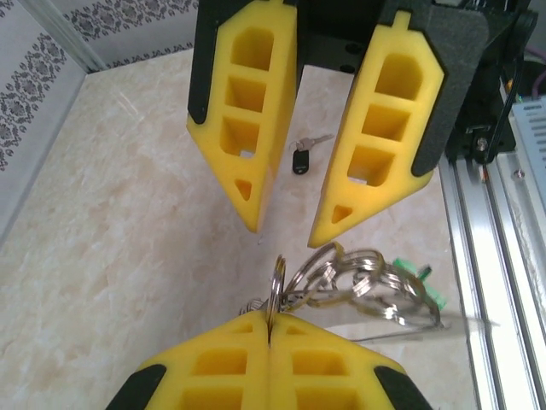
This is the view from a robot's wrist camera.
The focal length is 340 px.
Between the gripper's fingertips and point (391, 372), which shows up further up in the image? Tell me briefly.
The gripper's fingertips are further up in the image.

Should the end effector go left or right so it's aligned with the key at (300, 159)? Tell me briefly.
Right, as far as I can tell.

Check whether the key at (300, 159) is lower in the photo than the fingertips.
No.

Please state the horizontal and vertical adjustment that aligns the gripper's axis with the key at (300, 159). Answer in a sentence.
Go 42 millimetres right and 70 millimetres down.

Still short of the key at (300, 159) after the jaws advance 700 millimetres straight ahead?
No

